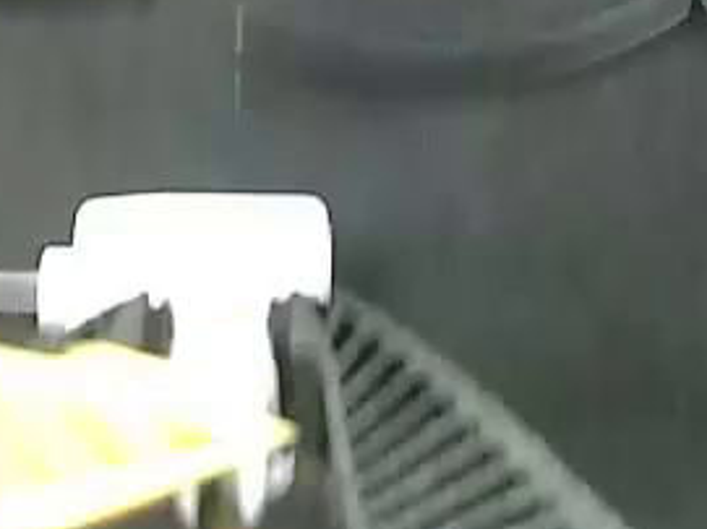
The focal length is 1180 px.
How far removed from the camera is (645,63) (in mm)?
256

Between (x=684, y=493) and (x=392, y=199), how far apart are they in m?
0.078

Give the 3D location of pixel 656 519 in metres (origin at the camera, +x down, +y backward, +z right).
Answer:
(0.047, -0.232, 0.056)

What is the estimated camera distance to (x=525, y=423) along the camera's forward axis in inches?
9.25

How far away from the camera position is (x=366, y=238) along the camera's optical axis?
24.2cm

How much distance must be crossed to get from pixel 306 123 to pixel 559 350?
6.9 centimetres

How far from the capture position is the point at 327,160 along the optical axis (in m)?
0.246

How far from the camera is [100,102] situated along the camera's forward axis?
247 mm

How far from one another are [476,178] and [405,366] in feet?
0.459

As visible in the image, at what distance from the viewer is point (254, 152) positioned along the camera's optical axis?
9.67 inches

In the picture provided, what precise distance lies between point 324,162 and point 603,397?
0.236 ft

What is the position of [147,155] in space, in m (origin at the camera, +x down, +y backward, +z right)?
(-0.023, -0.244, -0.043)

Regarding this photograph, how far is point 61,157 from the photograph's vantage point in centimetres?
24.3

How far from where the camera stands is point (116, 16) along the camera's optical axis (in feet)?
0.827

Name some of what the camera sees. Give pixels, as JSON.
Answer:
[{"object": "socket", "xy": [186, 264]}]
